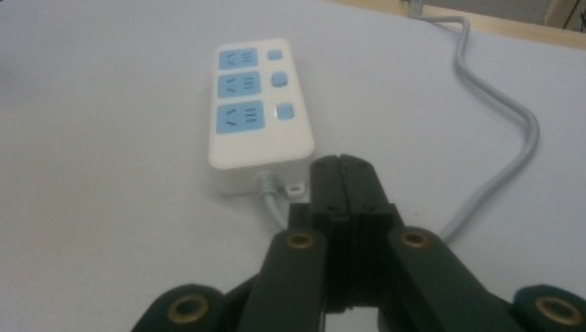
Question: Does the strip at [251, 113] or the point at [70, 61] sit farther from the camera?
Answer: the point at [70, 61]

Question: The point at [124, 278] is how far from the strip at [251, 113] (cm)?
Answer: Around 13.4 centimeters, point to point.

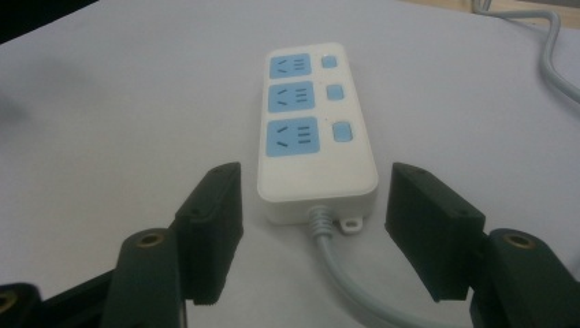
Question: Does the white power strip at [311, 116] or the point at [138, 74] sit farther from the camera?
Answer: the point at [138, 74]

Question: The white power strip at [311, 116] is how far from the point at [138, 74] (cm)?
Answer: Around 23.1 centimeters, point to point.

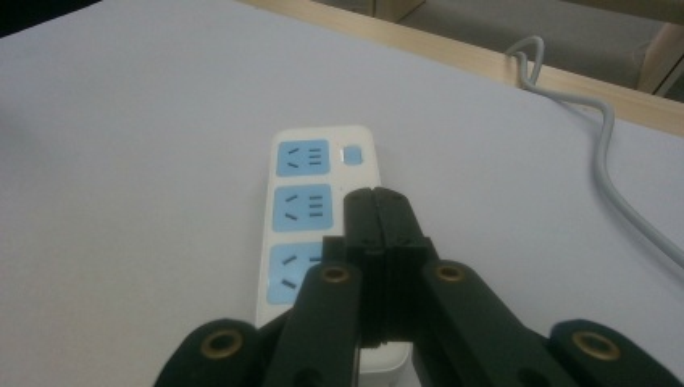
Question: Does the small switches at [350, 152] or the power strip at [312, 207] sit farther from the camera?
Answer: the small switches

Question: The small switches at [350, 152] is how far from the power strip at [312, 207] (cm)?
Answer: Around 5.3 centimeters, point to point.

